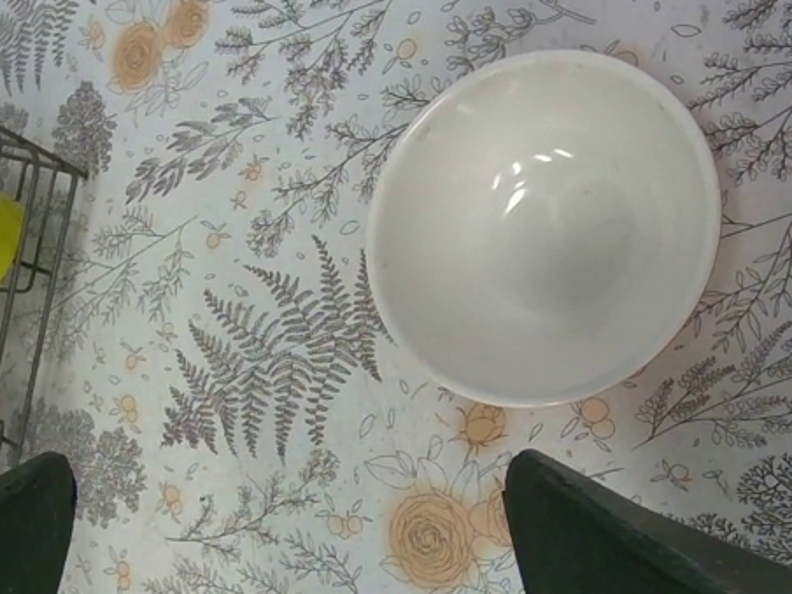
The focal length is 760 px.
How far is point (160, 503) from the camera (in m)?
0.42
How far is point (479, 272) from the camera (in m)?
0.31
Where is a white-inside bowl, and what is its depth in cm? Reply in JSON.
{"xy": [545, 198], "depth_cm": 29.4}
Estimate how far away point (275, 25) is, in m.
0.38
